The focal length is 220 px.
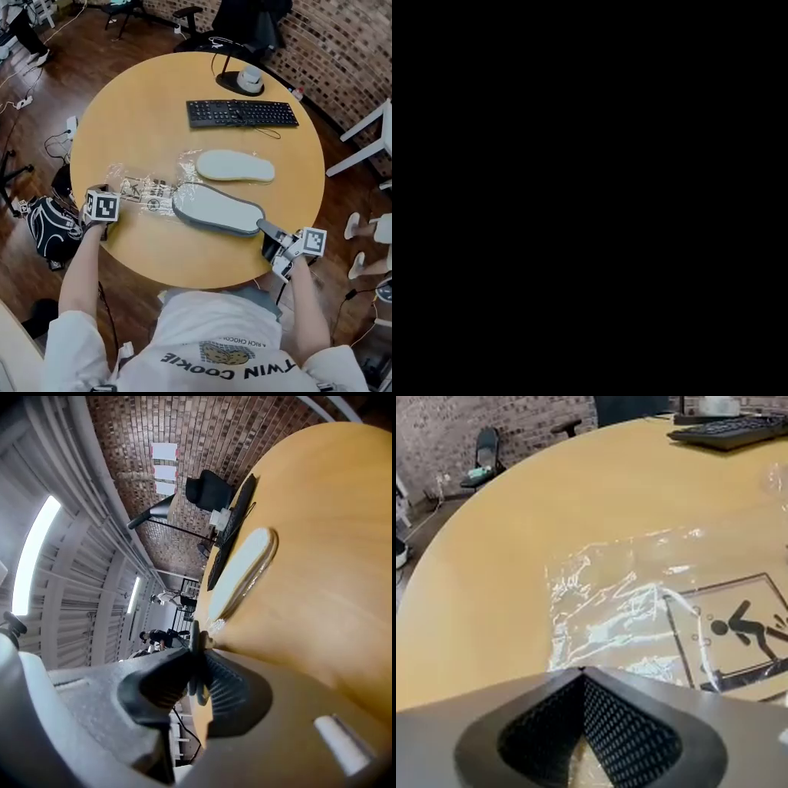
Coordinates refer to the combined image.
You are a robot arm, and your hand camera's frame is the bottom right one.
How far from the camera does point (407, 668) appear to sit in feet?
0.479

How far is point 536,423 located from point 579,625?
7.099 ft

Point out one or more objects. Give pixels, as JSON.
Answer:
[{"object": "bag", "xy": [731, 617]}]

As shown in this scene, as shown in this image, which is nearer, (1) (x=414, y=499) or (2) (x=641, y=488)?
(2) (x=641, y=488)

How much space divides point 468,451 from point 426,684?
289.0cm

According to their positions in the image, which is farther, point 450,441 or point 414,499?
point 414,499

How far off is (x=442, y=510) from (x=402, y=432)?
1.379 m

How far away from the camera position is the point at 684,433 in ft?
1.008

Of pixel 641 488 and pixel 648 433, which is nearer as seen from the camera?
pixel 641 488

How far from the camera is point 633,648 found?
4.77 inches

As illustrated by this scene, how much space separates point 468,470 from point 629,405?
88.12 inches

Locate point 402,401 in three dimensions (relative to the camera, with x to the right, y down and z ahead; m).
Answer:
(-2.414, -2.364, 1.644)

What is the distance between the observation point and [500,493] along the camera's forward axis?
13.95 inches

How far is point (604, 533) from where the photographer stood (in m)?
0.203

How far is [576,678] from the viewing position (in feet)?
0.336

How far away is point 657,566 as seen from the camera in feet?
0.513

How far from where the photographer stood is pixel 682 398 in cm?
40.6

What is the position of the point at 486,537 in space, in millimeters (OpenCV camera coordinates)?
(-132, -66, 254)
